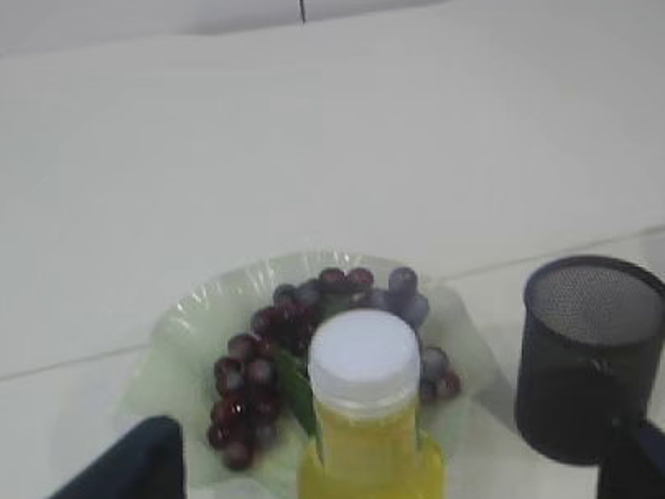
Tell me which of pixel 632,94 and pixel 162,272 sits nearer to the lens. Pixel 162,272.
Along the viewing direction, how far away is pixel 150,279 (inches)? Round it. 26 inches.
From this vantage point, how far off is pixel 96,410 (inches)? Round it. 21 inches.
Find the real distance, not the image one, between pixel 331,422 and pixel 150,279. Give it in inches. Round it. 15 inches.
How far away does pixel 331,422 sit from the point where this was shot (inches)? Round it. 11 inches.
Quick check: how far is pixel 96,410 from pixel 614,201 (inches)? Round it. 18 inches.
